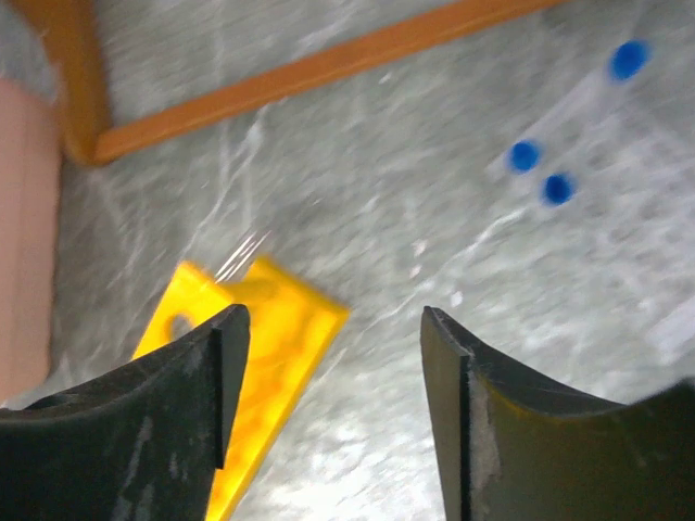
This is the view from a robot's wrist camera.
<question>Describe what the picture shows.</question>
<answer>Two dark gripper fingers hover over a grey marbled surface with a yellow block, a clear plastic item with blue round parts, a brown frame-like object and a pink object.</answer>
<question>What depth does the camera see the rack at (x=335, y=327) at in inches? Just the number.</question>
<answer>12.5</answer>
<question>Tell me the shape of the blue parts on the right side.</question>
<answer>The blue parts look round.</answer>
<question>Which has the larger depth value, pixel (x=320, y=335) or pixel (x=131, y=166)?</question>
<answer>pixel (x=131, y=166)</answer>
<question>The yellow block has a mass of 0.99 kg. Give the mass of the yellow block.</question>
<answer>The yellow block has a mass of 0.99 kg.</answer>
<question>Give me the range from the camera to pixel (x=124, y=468). Give it in inches. Just the number.</question>
<answer>2.7</answer>
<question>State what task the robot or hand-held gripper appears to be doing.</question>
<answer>Reaching toward objects on a table</answer>
